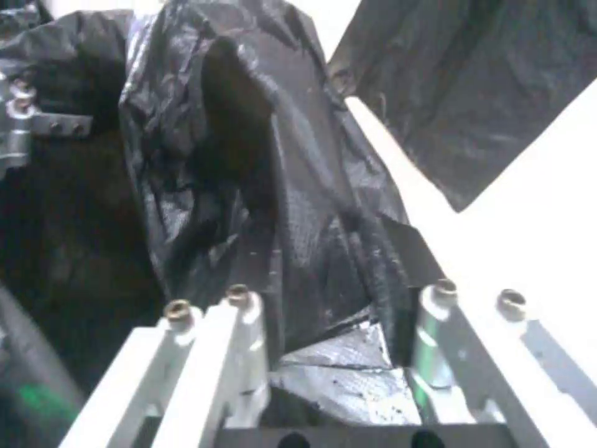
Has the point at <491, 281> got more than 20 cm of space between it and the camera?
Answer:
Yes
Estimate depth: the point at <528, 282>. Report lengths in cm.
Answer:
35.5
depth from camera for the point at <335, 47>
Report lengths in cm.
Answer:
38.4
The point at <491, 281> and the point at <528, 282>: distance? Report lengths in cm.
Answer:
3.8
